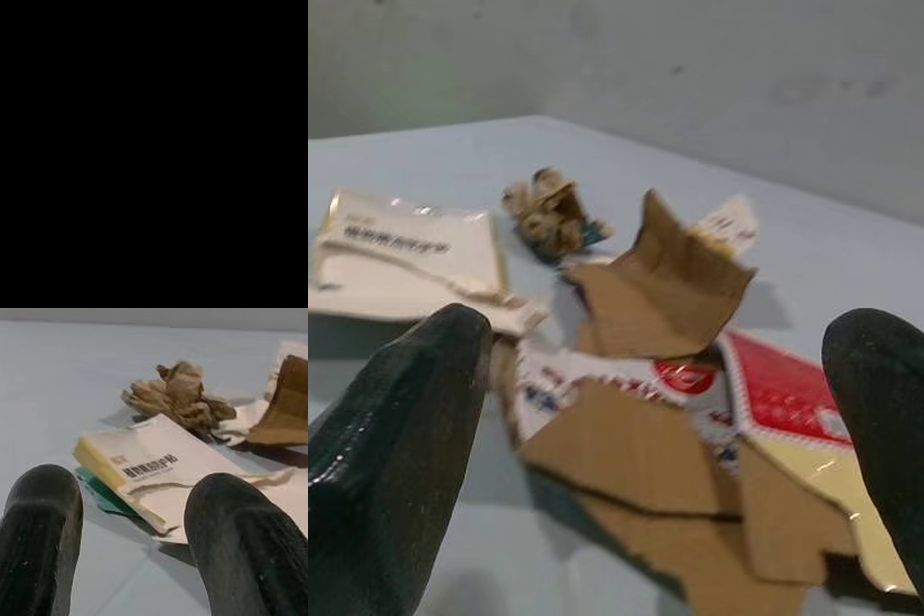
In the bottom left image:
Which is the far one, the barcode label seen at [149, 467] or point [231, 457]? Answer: I'd go with point [231, 457].
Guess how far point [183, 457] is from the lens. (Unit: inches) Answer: Roughly 12.6 inches from the viewpoint.
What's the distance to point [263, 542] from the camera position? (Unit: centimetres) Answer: It's 7.4 centimetres away.
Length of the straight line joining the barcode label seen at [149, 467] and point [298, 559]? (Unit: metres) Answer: Roughly 0.224 metres.
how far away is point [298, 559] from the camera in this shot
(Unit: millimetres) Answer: Roughly 70 millimetres from the viewpoint.
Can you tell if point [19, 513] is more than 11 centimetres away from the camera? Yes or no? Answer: No
